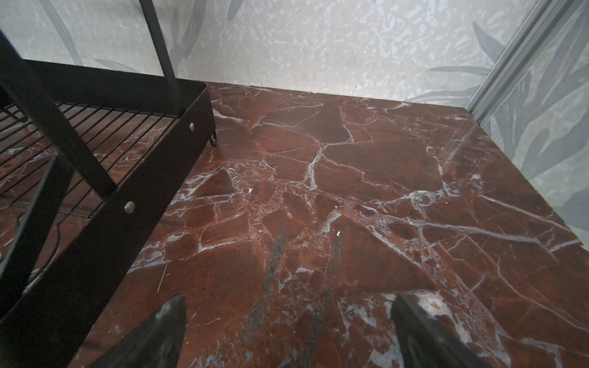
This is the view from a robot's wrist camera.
Does this frame include the dish rack?
Yes.
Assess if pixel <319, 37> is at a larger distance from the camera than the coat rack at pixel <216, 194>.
Not in the image.
From the camera's viewpoint, is pixel <70, 254> closer in than pixel <339, 24>?
Yes.
